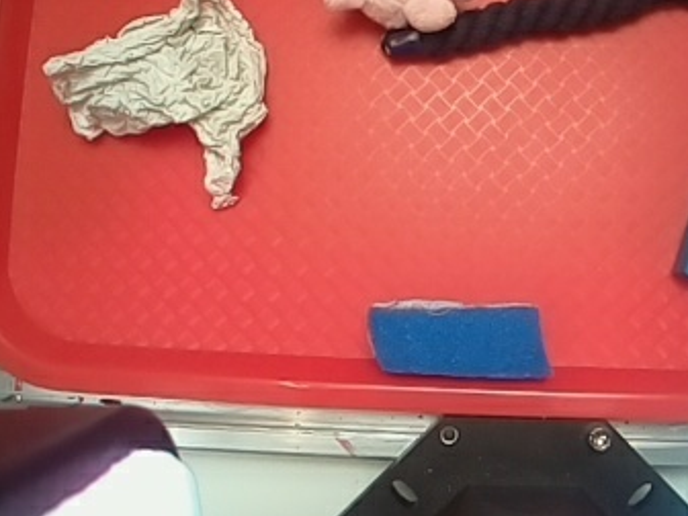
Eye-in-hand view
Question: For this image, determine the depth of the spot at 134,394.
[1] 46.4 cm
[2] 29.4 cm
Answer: [2]

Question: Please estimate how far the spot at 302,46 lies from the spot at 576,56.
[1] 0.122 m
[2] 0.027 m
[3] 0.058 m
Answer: [1]

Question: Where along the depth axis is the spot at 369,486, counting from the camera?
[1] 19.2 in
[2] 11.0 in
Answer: [2]

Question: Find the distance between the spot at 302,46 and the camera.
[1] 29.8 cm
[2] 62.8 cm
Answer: [1]

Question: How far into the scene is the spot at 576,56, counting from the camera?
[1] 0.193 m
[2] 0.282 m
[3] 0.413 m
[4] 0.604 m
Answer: [2]

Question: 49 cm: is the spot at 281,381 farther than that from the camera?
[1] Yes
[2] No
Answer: [2]

